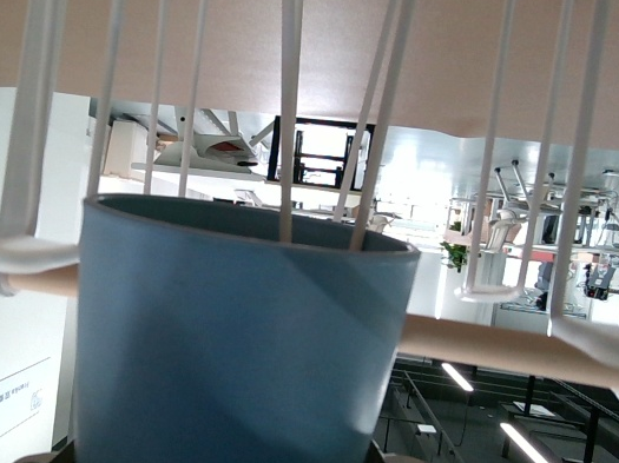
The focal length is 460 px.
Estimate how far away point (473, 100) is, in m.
0.414
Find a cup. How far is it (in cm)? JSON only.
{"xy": [231, 344], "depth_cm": 7.8}
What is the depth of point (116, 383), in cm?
8.8
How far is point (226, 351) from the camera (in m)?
0.079
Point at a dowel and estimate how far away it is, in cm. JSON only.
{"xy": [492, 346], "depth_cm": 14.2}
